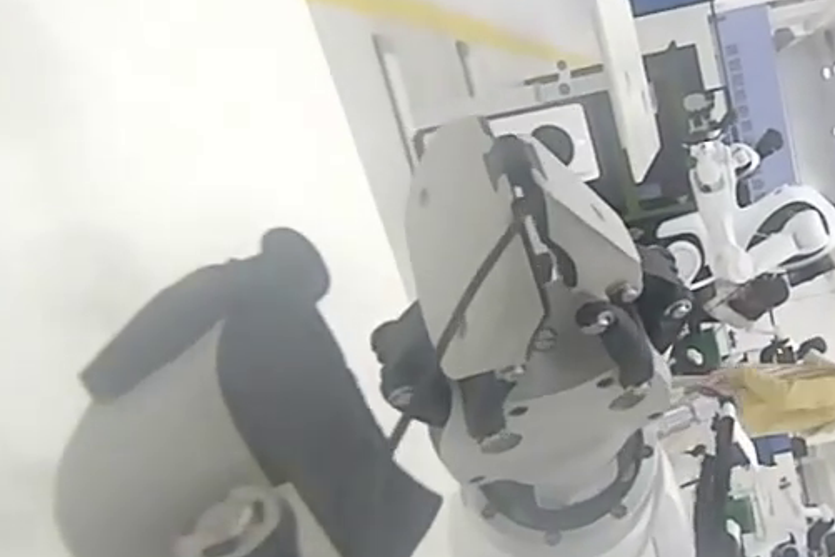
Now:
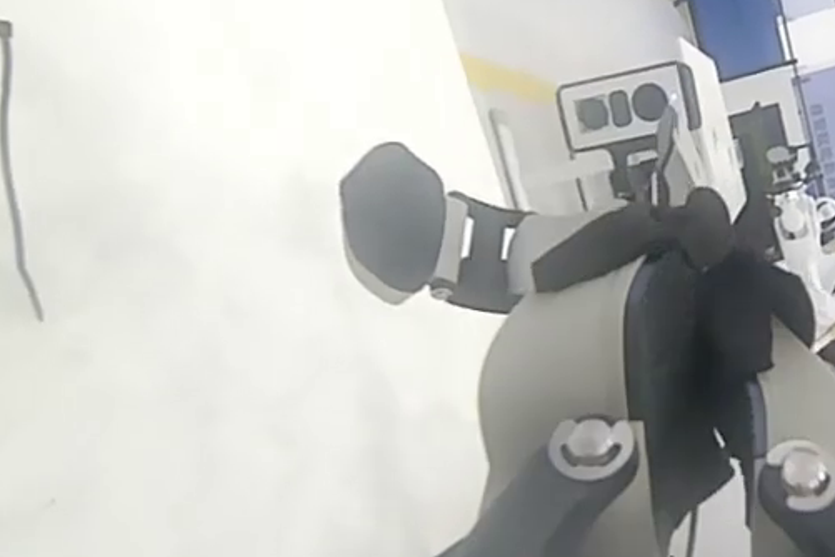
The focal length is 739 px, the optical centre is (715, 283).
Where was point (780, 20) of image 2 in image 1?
out of view
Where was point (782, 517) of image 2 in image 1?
moved
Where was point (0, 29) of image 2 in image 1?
out of view
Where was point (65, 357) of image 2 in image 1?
out of view
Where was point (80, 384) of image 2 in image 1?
out of view
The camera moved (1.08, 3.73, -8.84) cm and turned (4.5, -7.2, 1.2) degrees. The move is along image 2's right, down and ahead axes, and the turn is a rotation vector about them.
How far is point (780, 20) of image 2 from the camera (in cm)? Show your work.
Same point in image 1: out of view, so can't triangulate
Estimated depth ≈ 573.3 cm
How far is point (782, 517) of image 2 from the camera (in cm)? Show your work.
Same point in image 1: it moved, so can't triangulate
Estimated depth ≈ 8.5 cm
